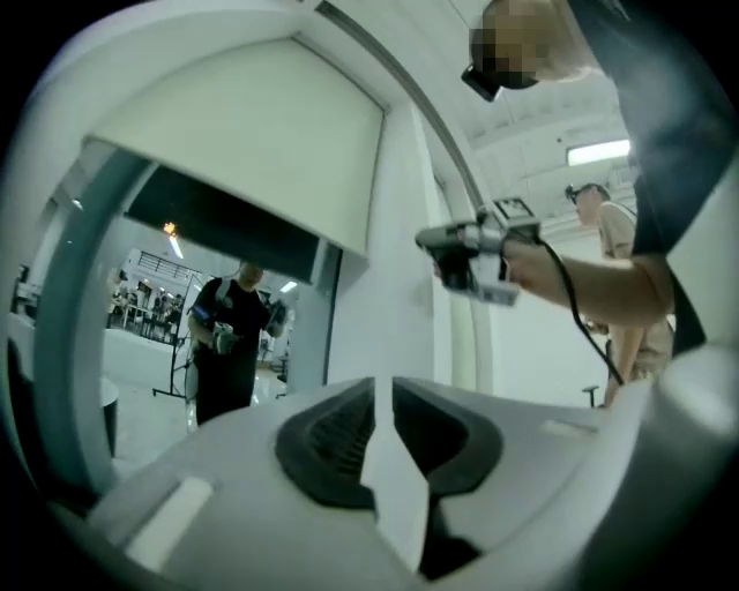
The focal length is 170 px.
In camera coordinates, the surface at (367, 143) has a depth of 60 centimetres.
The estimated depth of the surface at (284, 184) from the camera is 32 centimetres.
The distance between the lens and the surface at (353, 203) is 48 centimetres.
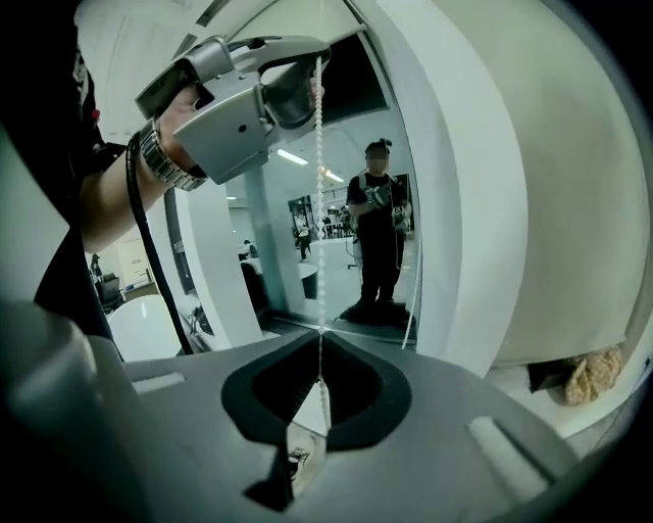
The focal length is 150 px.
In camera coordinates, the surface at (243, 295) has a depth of 65 centimetres.
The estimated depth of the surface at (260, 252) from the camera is 105 centimetres.
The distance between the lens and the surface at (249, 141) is 11 centimetres.
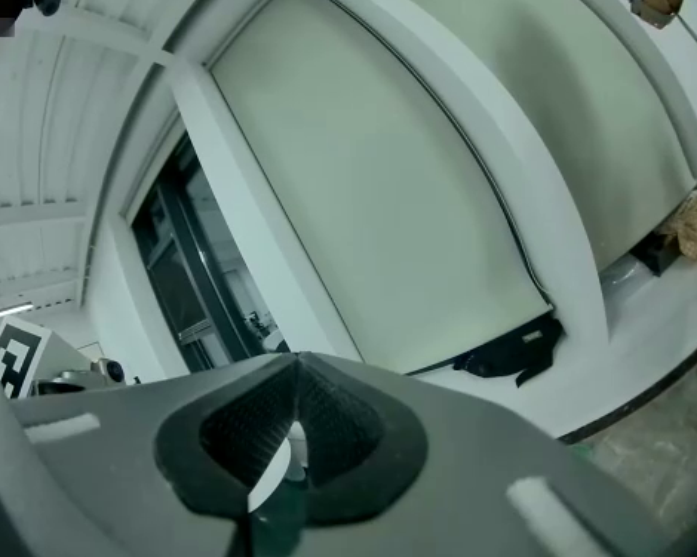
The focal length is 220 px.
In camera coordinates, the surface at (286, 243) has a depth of 81 centimetres.
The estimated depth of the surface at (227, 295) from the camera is 139 centimetres.
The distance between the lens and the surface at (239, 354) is 134 centimetres.
